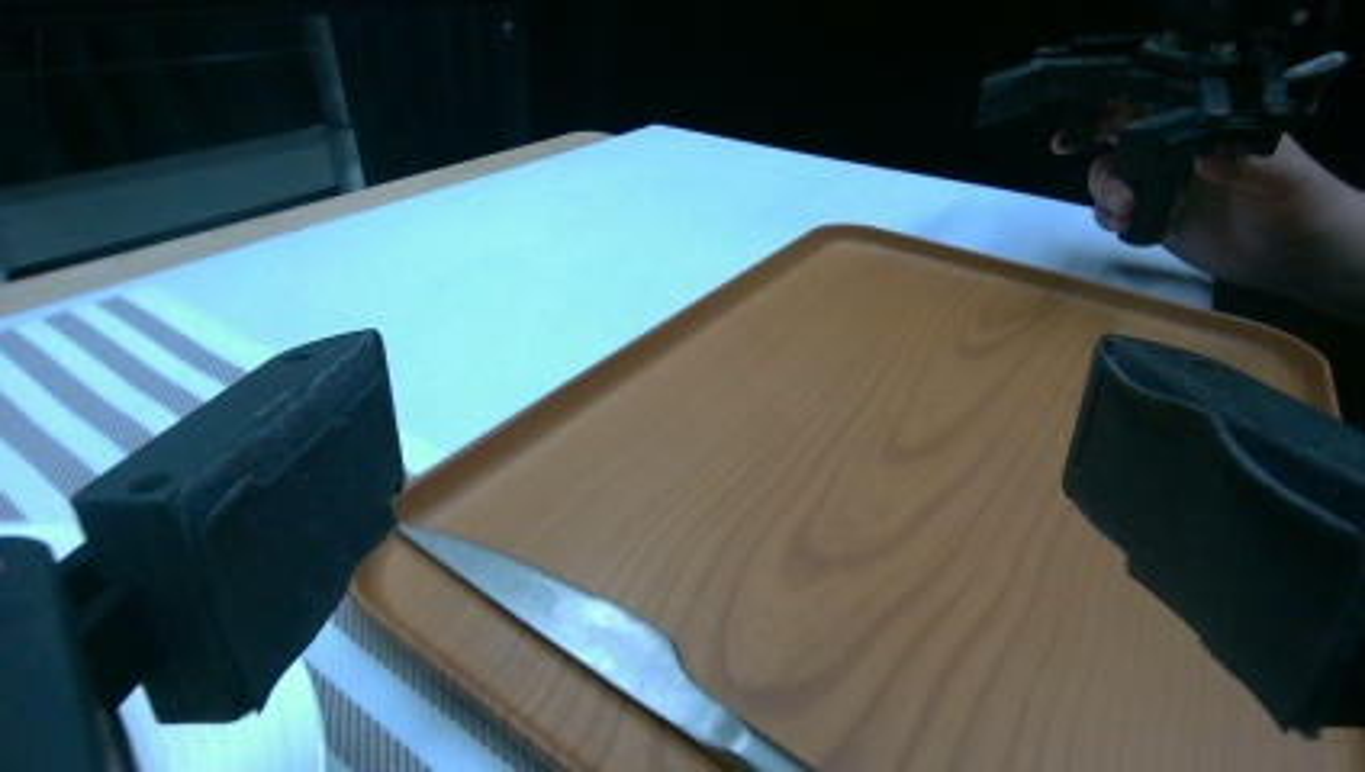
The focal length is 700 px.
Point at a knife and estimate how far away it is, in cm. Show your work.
Position in the image: (597, 635)
Edges: (592, 670), (629, 614)
Apparent size = sqrt((629 - 592)**2 + (670 - 614)**2) = 67 px
Real size ~ 1.9 cm
Distance from the camera = focal length * real size / apparent size = 700 * 1.9 / 67 = 19.9 cm
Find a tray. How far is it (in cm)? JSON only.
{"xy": [899, 419], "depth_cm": 29.4}
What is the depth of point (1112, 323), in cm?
38.2
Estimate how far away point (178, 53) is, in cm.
135.5
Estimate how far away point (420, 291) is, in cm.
38.8
